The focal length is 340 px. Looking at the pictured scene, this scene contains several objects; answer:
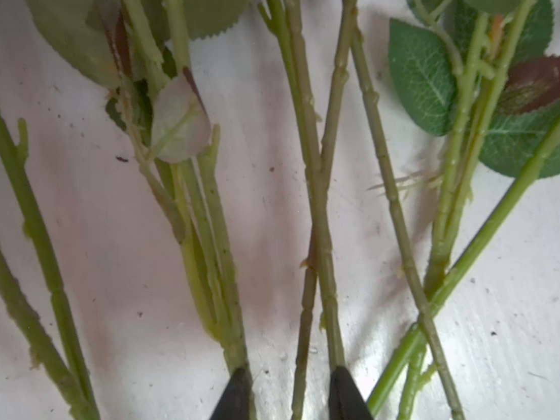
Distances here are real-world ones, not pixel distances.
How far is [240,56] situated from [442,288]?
10.8 cm

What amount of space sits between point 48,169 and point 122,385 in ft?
0.26

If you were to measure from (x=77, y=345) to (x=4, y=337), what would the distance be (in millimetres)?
33

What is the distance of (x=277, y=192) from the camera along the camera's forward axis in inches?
5.12

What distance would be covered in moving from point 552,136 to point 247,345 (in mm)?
130

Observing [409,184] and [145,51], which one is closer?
[145,51]

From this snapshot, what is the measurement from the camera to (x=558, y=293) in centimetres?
14.0

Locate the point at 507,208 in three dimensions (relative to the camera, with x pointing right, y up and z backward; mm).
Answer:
(80, 1, -117)

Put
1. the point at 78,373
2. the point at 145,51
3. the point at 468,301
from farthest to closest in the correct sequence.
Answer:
1. the point at 468,301
2. the point at 78,373
3. the point at 145,51

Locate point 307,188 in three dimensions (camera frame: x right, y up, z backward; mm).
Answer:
(10, 7, -118)

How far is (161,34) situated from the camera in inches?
3.89

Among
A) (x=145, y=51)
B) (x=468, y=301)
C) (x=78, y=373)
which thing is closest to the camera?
(x=145, y=51)

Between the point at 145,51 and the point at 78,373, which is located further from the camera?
the point at 78,373

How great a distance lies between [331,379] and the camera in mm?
90

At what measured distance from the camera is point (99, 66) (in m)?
0.11

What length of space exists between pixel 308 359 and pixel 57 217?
0.352 ft

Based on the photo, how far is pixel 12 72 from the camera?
0.12 metres

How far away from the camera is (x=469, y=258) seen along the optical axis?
120 mm

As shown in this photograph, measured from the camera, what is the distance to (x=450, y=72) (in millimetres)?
119

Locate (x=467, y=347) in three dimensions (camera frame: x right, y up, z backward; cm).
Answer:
(7.7, -5.2, -14.0)

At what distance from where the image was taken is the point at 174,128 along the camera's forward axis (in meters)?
0.09

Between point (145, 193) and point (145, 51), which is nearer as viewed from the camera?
point (145, 51)

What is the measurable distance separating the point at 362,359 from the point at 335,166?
72 millimetres
